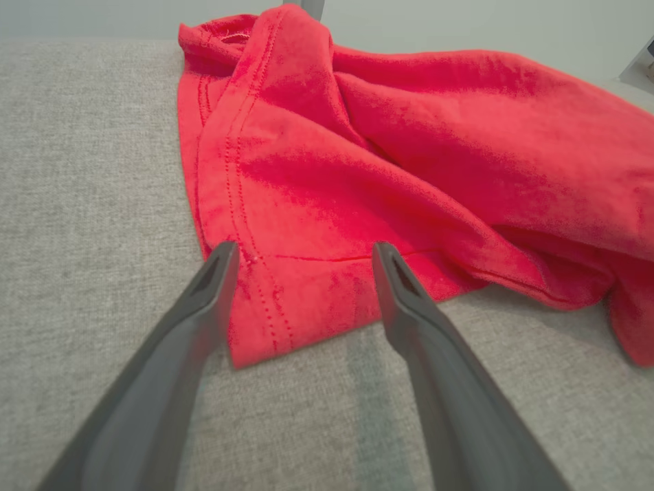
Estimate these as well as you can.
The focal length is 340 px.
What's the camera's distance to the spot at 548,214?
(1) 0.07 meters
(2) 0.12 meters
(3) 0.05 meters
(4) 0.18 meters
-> (2) 0.12 meters
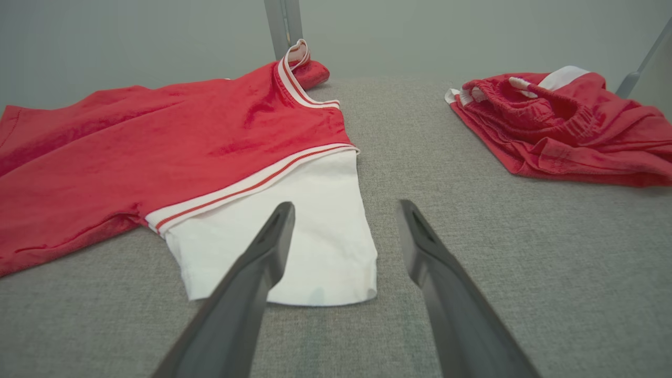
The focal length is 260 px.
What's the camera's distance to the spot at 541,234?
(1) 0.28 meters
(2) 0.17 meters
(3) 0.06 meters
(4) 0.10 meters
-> (2) 0.17 meters
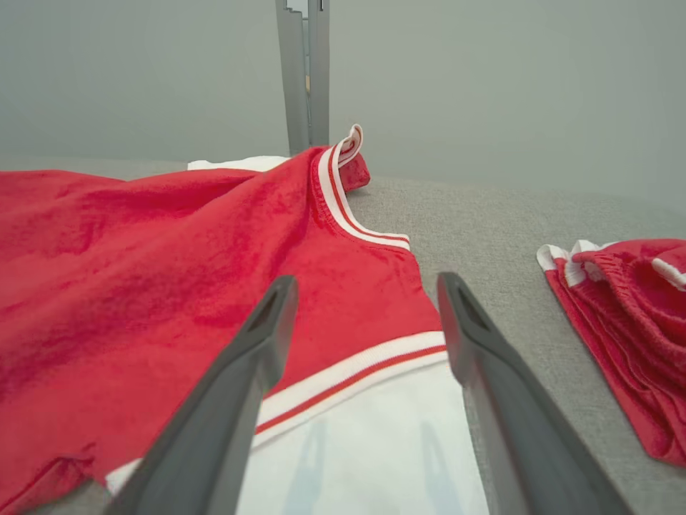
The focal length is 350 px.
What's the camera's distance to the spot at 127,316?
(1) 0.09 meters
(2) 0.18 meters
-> (2) 0.18 meters
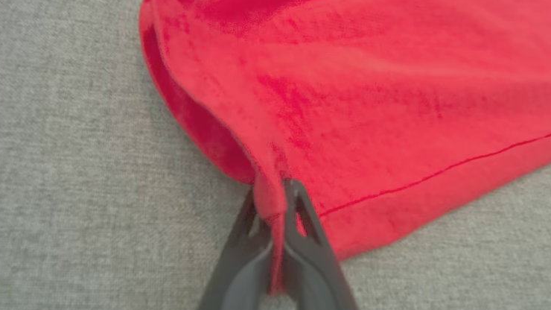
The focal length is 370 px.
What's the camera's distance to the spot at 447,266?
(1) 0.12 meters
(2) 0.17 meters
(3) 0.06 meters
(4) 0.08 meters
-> (1) 0.12 meters
